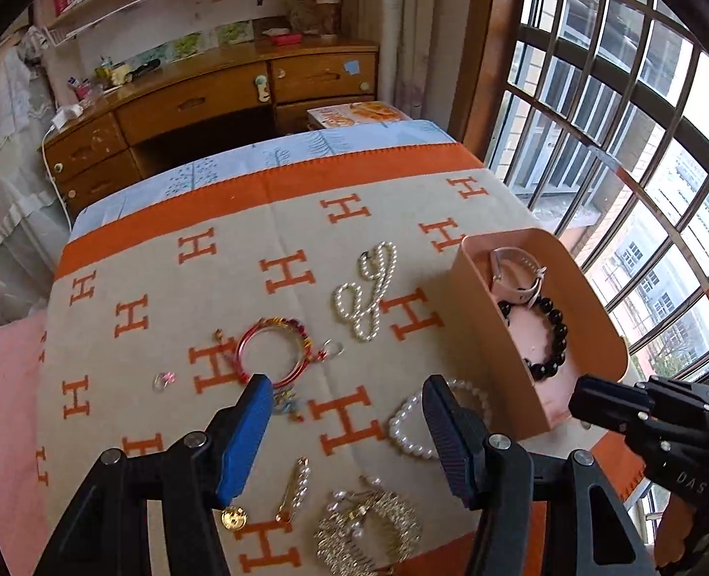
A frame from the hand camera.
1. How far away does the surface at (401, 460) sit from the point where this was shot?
194 mm
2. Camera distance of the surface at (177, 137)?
796 mm
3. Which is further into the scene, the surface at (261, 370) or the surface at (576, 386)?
The surface at (261, 370)
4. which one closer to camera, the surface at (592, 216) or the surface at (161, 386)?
The surface at (161, 386)
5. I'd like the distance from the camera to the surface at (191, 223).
328 mm
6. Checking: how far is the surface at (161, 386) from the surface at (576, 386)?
314 mm
